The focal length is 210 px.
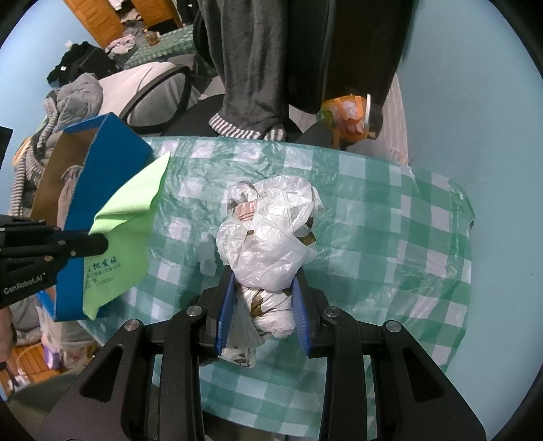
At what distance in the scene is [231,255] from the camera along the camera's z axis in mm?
114

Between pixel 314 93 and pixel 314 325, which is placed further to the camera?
pixel 314 93

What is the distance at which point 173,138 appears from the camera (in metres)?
0.310

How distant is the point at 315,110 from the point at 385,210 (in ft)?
0.965

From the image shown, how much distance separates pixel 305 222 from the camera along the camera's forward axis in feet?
0.359

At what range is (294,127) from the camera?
0.530 metres

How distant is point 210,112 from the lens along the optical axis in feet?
1.989

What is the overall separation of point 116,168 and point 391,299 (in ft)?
1.333

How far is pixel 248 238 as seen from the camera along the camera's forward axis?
112 millimetres

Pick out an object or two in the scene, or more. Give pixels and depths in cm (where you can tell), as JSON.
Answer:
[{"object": "orange toy", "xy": [343, 119], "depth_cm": 68.4}, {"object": "crumpled white plastic bag", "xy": [272, 231], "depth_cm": 10.8}, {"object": "office chair", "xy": [153, 92]}]

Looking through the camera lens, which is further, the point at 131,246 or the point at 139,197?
the point at 131,246

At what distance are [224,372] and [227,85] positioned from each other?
0.672 metres

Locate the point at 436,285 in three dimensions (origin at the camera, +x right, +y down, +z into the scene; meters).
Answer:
(0.217, 0.081, 0.184)

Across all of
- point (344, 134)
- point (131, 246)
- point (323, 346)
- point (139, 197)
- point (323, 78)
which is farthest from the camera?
point (344, 134)

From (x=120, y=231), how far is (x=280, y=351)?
21.0 cm

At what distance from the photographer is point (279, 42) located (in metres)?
0.326

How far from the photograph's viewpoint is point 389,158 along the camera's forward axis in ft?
1.760

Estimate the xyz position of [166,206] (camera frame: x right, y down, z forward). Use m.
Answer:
(-0.138, -0.019, 0.279)
